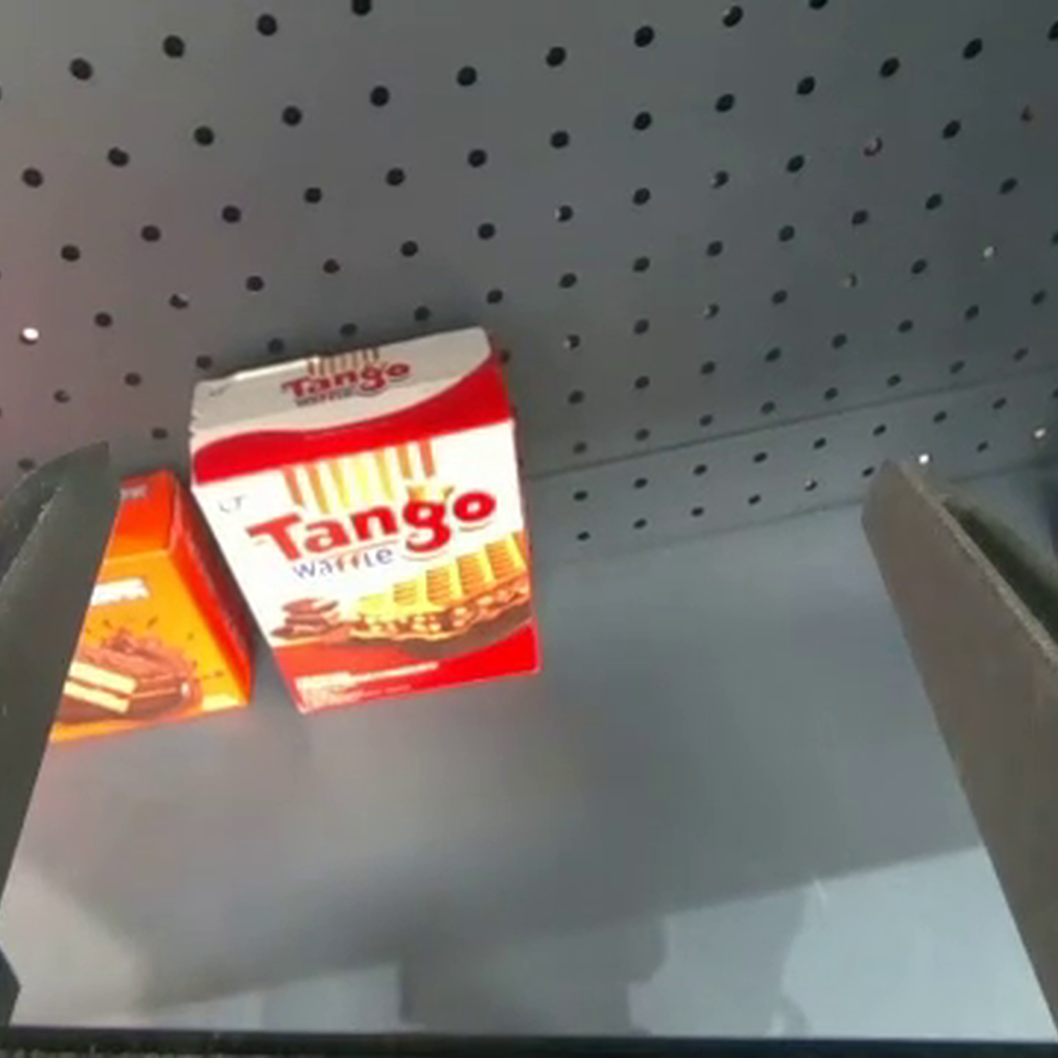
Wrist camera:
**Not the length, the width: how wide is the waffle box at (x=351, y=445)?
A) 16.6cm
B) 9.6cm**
B

